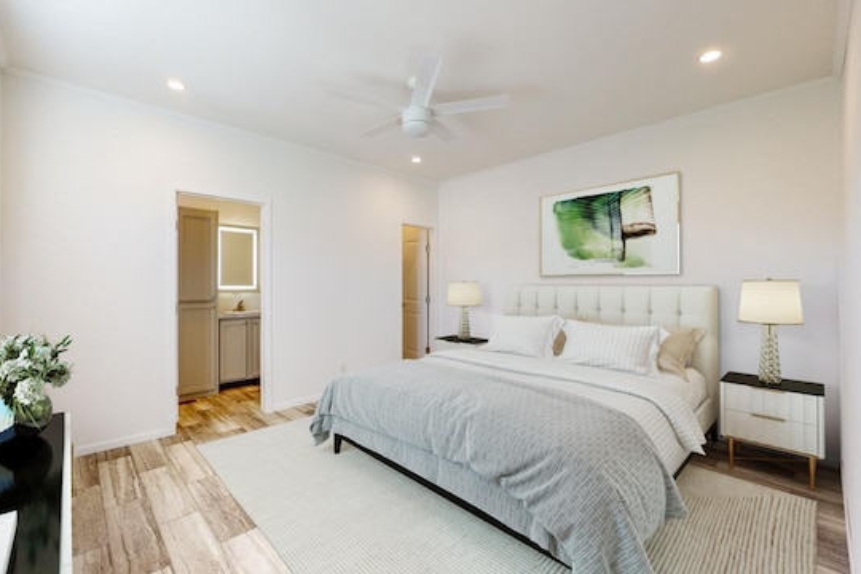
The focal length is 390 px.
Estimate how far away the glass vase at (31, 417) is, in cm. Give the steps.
Opposite edges: (50, 397), (18, 434)
Actual size ≈ 22.0 cm
Size in pixels = √((50 − 18)² + (434 − 397)²) = 49 px
Depth = focal length × actual size ÷ size in pixels = 390 × 22.0 ÷ 49 = 175.1 cm
